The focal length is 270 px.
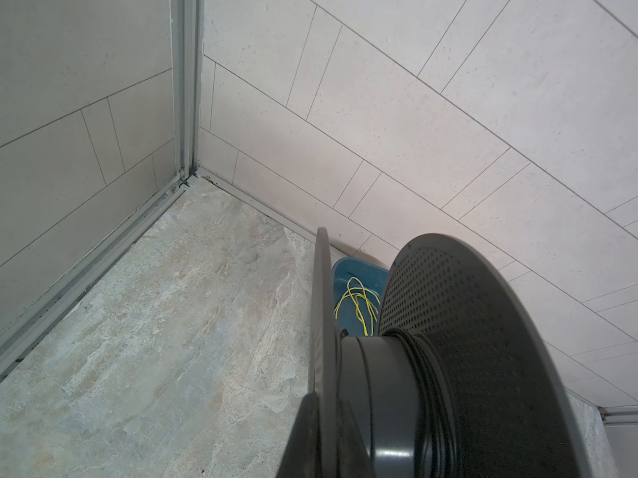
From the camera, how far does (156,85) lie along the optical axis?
413mm

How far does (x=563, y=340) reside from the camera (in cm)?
58.4

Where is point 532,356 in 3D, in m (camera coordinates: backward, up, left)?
(-0.079, -0.034, -0.065)

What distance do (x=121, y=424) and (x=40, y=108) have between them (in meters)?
0.340

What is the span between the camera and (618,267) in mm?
437

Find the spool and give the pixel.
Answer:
[488, 351]

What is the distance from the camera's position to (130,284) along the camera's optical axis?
1.289 ft

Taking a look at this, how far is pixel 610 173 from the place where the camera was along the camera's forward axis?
360mm

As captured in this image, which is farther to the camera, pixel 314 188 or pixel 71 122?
pixel 314 188

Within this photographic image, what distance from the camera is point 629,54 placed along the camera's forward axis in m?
0.289

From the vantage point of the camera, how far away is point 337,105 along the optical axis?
0.416 meters

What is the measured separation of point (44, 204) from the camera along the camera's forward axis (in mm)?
331

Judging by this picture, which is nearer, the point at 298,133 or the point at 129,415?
the point at 129,415

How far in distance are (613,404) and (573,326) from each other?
0.344 metres

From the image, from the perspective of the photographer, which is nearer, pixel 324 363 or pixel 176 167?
pixel 324 363

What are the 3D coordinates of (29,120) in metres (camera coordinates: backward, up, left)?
(-0.277, 0.112, 0.293)

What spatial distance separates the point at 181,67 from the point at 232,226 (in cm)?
24.6

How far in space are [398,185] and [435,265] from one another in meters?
0.362
